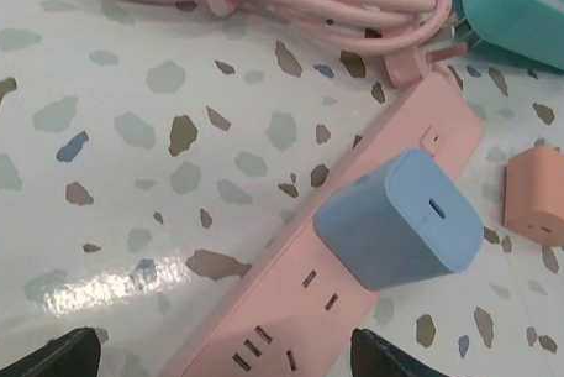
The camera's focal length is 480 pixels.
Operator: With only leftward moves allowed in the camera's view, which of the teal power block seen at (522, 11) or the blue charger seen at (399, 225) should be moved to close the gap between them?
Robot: the teal power block
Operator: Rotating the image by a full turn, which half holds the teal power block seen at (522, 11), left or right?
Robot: right
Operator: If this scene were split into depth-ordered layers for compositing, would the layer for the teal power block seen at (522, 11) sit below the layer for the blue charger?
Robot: yes
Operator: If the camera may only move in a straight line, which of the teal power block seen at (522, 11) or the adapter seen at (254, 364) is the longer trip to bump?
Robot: the teal power block
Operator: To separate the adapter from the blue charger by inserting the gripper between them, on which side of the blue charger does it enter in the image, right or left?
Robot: left
